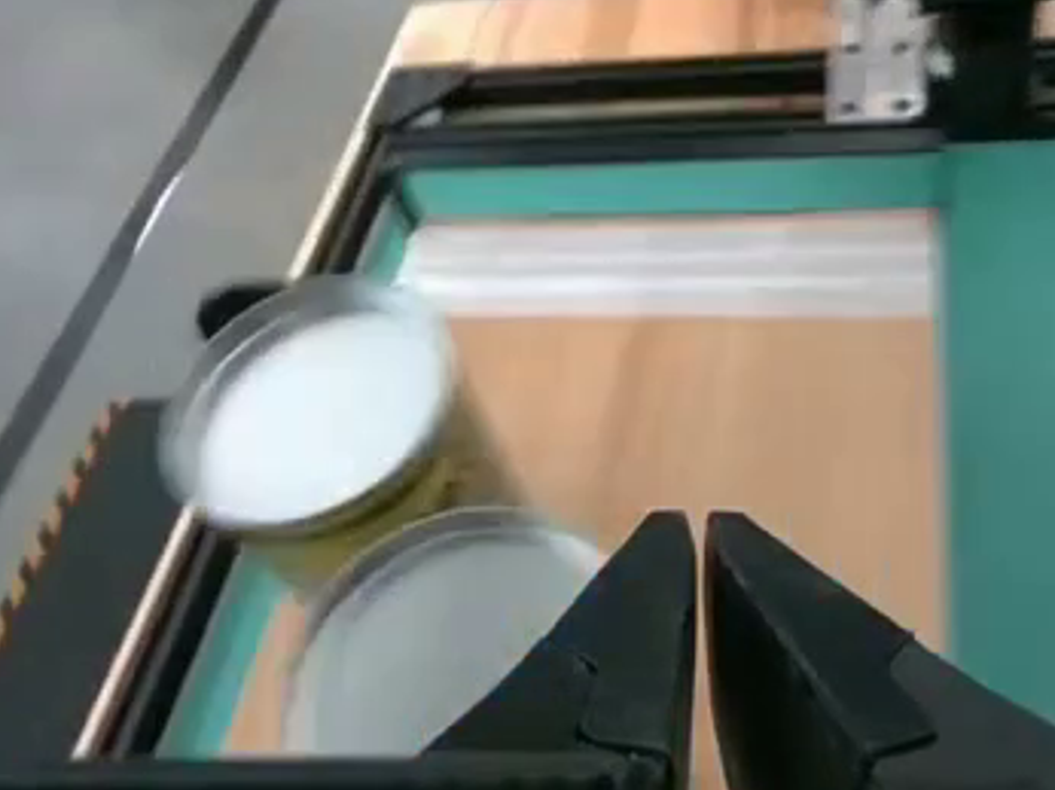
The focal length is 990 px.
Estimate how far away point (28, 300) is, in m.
1.95
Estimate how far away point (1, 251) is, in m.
2.05
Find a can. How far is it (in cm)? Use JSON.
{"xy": [324, 446], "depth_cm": 21.0}
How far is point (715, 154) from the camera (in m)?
0.58
